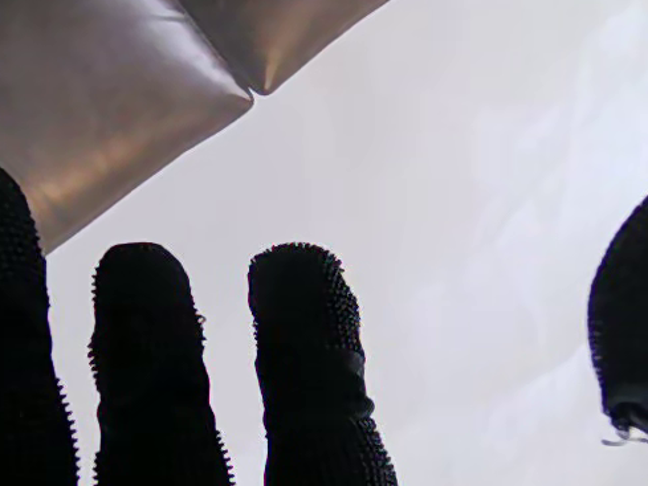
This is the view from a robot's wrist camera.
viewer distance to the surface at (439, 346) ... 62 cm
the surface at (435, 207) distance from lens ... 63 cm
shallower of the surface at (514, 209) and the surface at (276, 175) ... The surface at (276, 175)
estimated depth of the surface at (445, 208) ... 64 cm
